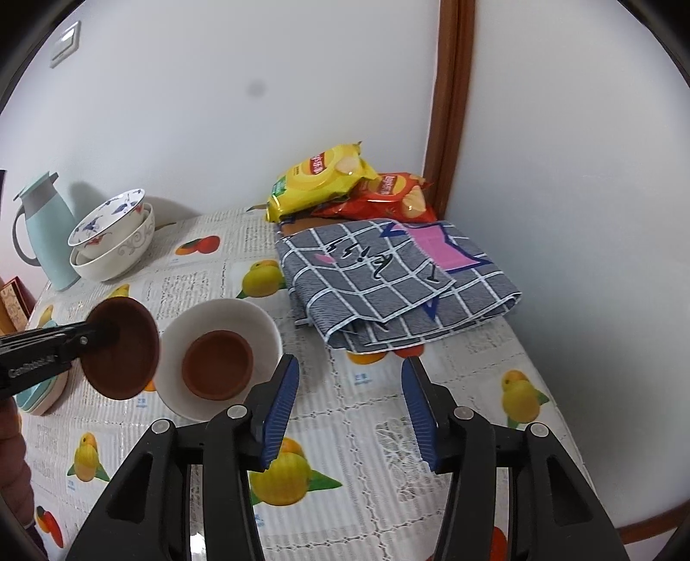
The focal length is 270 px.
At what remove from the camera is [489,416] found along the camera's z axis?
21.4 cm

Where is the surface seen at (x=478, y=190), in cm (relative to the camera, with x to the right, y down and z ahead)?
(25.8, -20.9, 46.4)

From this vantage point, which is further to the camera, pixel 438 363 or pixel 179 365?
pixel 438 363

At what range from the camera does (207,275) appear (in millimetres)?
342

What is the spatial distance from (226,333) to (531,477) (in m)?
0.252

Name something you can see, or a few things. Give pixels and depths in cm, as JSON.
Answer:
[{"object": "white bowl", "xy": [259, 328], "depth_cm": 23.0}, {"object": "held brown bowl", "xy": [125, 350], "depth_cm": 13.8}, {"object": "folded grey checked cloth", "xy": [397, 276], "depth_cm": 31.3}]

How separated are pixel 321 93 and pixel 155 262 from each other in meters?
0.424

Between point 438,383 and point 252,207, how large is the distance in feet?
1.489

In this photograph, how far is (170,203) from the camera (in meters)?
0.437

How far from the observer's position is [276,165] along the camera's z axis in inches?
18.44

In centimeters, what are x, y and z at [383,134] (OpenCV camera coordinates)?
(6.9, -33.5, 48.4)

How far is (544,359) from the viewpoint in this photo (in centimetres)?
35.4

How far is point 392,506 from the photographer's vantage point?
0.539ft

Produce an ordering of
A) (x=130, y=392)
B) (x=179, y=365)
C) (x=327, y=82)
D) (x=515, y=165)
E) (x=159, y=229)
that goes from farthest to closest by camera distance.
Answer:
1. (x=159, y=229)
2. (x=327, y=82)
3. (x=515, y=165)
4. (x=179, y=365)
5. (x=130, y=392)

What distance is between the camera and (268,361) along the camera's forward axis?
21.6 centimetres

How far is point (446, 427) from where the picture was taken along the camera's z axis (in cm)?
6.8

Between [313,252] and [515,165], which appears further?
[515,165]

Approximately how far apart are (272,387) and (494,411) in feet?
0.754
